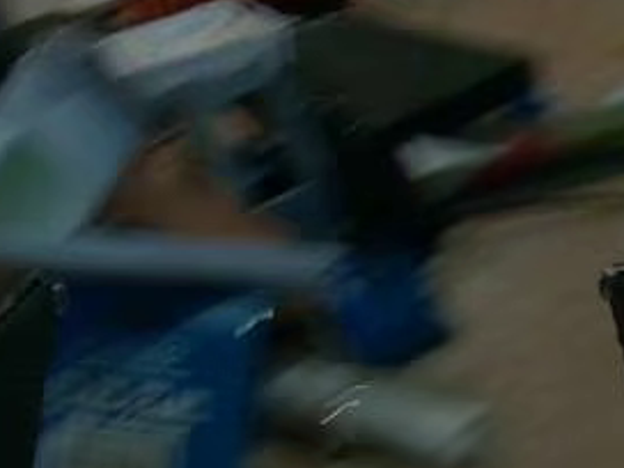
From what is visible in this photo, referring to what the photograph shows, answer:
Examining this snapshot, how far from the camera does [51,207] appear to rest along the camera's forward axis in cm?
34.2

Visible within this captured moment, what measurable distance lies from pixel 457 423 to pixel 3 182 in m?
0.178

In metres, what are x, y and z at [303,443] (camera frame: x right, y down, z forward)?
(-0.003, 0.068, 0.313)

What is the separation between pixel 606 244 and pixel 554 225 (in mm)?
28

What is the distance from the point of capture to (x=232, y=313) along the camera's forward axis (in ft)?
0.973

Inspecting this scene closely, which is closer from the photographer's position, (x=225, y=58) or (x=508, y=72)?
(x=225, y=58)

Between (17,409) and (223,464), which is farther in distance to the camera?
(223,464)

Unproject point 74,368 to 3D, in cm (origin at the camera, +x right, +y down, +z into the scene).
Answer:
(-7.3, 4.1, 28.7)

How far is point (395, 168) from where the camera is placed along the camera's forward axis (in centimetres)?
39.4

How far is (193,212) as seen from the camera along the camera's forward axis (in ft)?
1.196

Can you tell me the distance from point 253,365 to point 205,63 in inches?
5.47

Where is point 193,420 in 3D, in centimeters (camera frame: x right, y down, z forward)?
(-3.5, 5.4, 27.4)

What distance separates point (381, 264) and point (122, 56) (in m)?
0.135

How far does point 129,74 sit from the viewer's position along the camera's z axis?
364 millimetres

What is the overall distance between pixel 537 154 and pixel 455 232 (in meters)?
0.056

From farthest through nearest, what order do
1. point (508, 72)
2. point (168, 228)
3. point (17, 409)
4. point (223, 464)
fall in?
point (508, 72) → point (168, 228) → point (223, 464) → point (17, 409)

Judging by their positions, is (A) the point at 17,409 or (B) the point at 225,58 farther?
(B) the point at 225,58

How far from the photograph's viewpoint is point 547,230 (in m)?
0.419

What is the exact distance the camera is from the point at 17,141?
1.112 feet

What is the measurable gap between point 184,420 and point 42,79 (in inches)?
6.05

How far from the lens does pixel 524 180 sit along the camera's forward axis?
44.6 cm

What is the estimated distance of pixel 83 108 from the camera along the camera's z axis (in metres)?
0.358

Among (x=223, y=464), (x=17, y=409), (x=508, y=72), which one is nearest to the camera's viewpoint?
(x=17, y=409)
